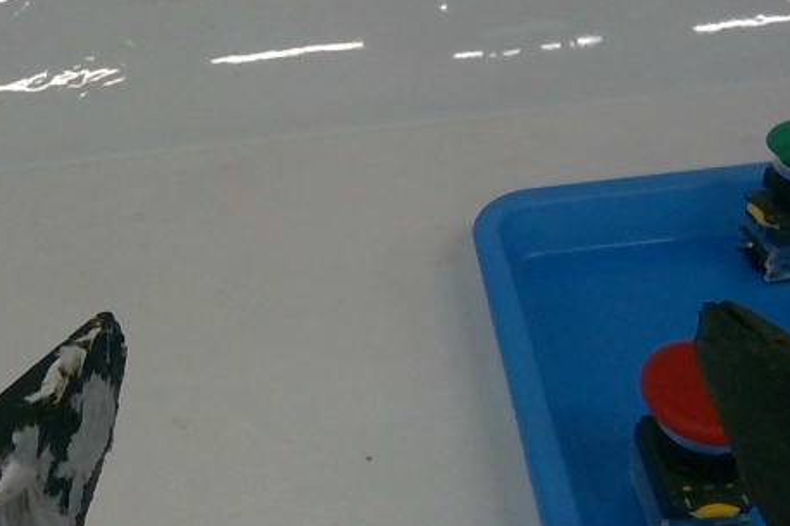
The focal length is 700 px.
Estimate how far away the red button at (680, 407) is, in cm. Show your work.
Physical size ≈ 3.3 cm
Opposite edges: (660, 347), (694, 448)
Apparent size = √((694 - 660)² + (448 - 347)²) = 107 px
Distance = focal length · physical size / apparent size = 700 · 3.3 / 107 = 21.6 cm
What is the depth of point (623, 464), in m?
0.28
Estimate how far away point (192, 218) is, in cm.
46.0
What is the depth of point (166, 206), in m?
0.48
